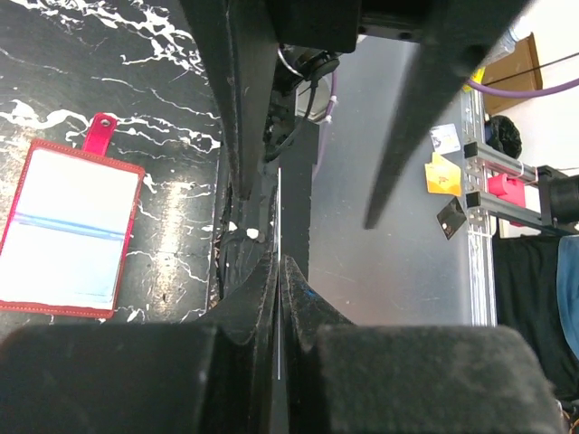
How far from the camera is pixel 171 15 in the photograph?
0.43 meters

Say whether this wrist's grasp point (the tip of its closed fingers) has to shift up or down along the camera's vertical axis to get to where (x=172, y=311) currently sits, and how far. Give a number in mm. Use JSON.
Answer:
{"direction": "down", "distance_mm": 81}

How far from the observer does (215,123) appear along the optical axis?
0.44 meters

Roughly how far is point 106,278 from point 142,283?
38 mm

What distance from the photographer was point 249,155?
15.4cm

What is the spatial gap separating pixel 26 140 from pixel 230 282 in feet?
0.83

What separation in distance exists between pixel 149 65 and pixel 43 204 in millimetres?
197

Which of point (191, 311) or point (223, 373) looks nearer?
point (223, 373)

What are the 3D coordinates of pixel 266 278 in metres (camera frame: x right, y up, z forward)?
(-0.005, -0.018, 0.109)

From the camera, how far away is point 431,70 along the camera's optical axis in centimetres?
10.7

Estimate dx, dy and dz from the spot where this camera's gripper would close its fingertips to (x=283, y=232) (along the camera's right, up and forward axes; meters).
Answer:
(0.003, 0.001, 0.320)

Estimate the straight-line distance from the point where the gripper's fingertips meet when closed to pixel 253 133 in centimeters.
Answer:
5.7

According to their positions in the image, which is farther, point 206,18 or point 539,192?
point 539,192

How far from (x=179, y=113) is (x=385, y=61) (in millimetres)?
413

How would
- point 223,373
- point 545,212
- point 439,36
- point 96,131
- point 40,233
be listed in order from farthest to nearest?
point 545,212, point 96,131, point 40,233, point 439,36, point 223,373

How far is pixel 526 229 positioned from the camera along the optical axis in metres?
1.01

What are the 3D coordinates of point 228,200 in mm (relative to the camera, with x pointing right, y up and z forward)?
(-67, 24, 439)

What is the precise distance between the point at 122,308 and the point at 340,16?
0.33 metres

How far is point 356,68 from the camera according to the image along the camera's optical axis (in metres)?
0.60

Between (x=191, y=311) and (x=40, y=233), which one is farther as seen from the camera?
(x=191, y=311)

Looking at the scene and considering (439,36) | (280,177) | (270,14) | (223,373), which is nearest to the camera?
(223,373)

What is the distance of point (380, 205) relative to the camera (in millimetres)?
146

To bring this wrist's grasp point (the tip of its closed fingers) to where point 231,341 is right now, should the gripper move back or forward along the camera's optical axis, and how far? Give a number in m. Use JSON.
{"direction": "back", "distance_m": 0.110}

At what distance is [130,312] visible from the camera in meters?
0.36

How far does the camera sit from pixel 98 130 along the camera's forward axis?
1.204 feet

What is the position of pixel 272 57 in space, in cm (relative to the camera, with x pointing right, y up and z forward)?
(-0.5, 7.4, 16.0)

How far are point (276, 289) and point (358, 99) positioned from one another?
0.55 metres
